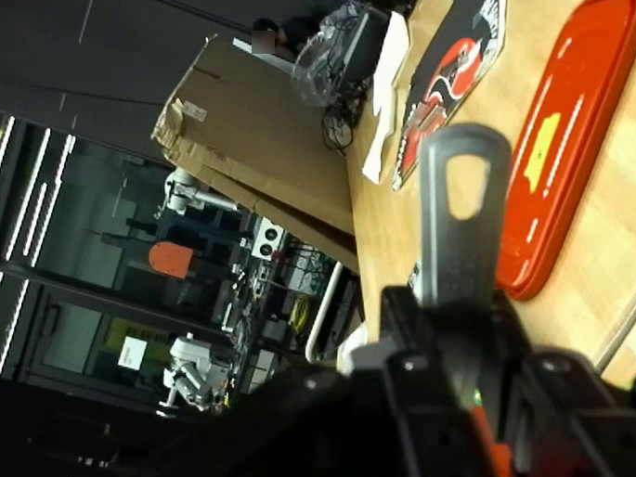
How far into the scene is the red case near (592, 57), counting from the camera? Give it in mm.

488 mm

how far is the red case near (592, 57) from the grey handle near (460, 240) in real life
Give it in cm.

40.4 cm

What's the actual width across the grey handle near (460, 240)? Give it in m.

0.017 m

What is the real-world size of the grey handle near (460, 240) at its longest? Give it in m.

0.039 m

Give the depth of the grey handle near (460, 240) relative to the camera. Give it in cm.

14.8 cm

